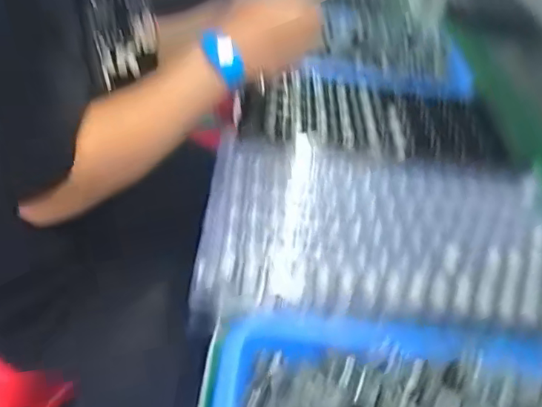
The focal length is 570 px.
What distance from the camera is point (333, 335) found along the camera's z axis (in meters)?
0.441

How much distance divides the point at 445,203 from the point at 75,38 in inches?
16.98

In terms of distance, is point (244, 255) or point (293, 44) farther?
point (293, 44)

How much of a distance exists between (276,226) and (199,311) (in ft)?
0.372

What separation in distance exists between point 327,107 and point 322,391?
19.06 inches

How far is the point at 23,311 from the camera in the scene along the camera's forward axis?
2.118 feet

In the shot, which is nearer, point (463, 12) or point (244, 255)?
point (244, 255)

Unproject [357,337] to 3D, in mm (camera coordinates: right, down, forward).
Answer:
(68, 104, 440)

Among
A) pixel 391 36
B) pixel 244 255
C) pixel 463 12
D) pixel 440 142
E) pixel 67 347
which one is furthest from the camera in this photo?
pixel 463 12

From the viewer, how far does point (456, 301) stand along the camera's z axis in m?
0.482

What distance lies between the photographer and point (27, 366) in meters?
0.655

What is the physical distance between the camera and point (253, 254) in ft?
1.596

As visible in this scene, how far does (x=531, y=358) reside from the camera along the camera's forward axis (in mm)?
432

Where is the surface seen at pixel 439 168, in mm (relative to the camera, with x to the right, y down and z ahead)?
(197, -41, 661)

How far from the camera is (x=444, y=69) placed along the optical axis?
2.997ft

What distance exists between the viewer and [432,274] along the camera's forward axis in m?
0.501

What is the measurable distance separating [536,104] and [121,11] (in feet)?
5.226

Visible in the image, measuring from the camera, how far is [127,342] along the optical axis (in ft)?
2.094

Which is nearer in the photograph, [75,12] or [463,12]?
[75,12]

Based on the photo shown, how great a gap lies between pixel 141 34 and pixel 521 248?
1.760 ft

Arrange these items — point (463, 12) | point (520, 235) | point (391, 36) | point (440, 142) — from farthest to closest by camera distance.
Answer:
1. point (463, 12)
2. point (391, 36)
3. point (440, 142)
4. point (520, 235)

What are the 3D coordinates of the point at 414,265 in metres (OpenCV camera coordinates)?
(0.129, 0.056, 0.507)

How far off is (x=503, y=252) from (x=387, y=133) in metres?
0.246
